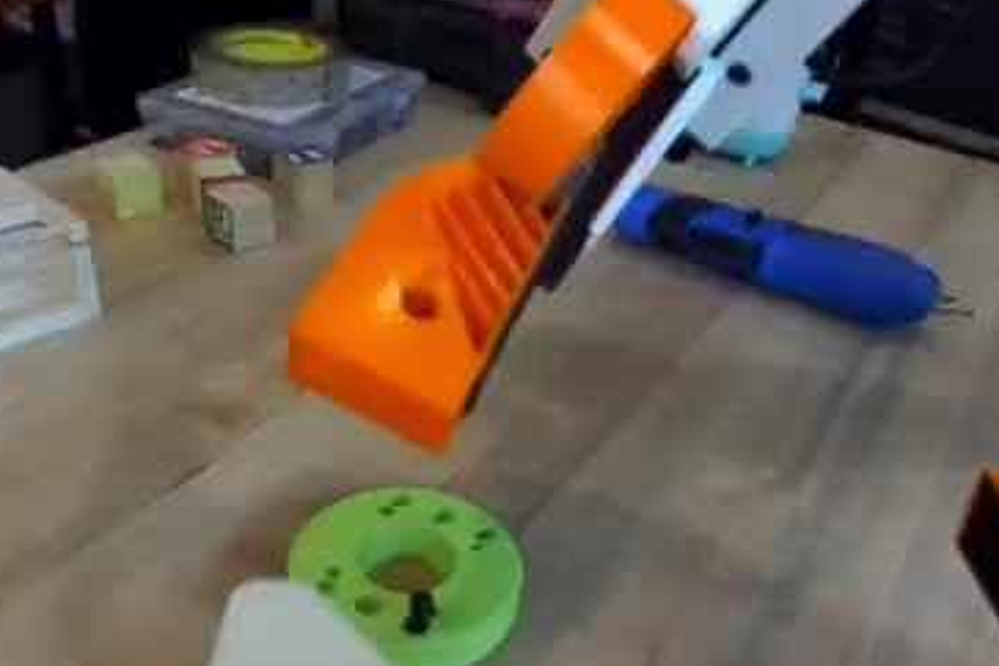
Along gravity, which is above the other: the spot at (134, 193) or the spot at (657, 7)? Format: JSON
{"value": "spot at (657, 7)"}

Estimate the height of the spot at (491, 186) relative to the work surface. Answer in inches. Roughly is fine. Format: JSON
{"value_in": 8}

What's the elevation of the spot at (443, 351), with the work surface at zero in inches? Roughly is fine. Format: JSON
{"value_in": 7}

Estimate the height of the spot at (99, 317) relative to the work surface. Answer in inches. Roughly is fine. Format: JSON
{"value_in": 0}

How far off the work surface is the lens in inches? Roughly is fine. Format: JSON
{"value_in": 11}

